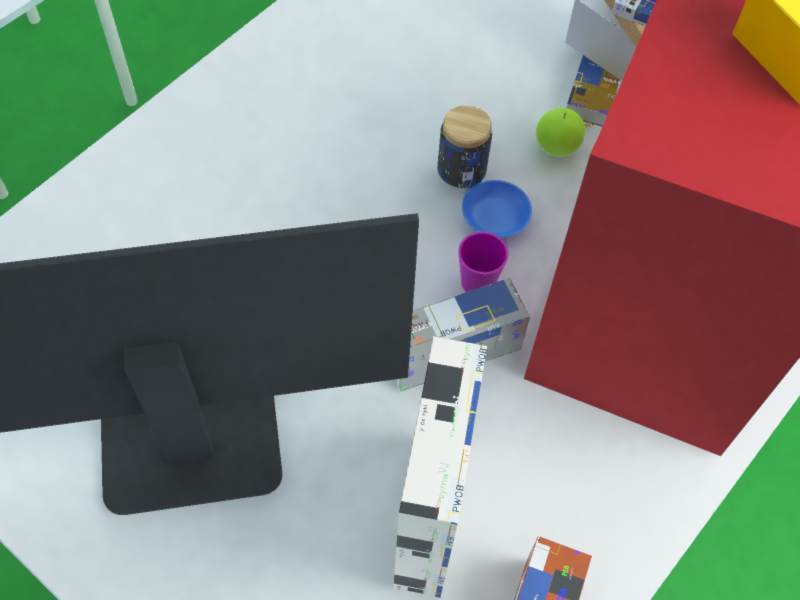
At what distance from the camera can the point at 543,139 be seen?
1.528 m

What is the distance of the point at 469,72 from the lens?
164.3 cm

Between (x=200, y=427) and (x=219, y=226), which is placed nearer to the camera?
(x=200, y=427)

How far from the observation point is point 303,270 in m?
1.008

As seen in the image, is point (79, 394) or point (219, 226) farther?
point (219, 226)

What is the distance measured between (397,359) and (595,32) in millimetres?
662

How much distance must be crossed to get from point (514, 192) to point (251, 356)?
53.9 centimetres

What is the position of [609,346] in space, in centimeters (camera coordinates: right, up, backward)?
(24.5, -5.4, -122.8)

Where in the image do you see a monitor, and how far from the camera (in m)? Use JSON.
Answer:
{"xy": [202, 348], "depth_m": 1.112}

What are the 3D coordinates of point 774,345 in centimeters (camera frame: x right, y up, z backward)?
(38.9, -4.7, -109.1)

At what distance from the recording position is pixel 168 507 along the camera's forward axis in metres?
1.280

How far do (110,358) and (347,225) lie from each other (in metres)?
0.319

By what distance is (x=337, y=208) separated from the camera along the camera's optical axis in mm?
1511

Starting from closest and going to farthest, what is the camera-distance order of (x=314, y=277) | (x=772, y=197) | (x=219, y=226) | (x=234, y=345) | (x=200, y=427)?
(x=772, y=197) < (x=314, y=277) < (x=234, y=345) < (x=200, y=427) < (x=219, y=226)

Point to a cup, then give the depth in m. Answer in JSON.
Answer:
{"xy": [481, 259], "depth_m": 1.446}

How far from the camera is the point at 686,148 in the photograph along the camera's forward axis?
38.18 inches

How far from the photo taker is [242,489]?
4.235ft

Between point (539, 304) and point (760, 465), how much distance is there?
0.922 m

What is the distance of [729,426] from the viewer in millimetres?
1266
